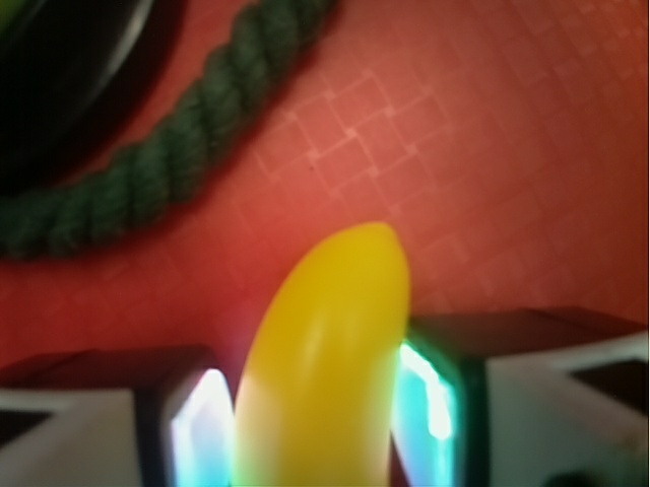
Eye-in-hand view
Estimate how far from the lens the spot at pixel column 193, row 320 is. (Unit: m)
about 0.063 m

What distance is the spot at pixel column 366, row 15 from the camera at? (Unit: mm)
about 61 mm

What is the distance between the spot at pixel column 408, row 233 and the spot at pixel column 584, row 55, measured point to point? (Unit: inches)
about 2.1 in

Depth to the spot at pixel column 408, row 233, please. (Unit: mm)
about 63 mm

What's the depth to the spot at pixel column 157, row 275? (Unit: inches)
about 2.5 in

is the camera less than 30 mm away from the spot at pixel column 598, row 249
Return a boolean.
false

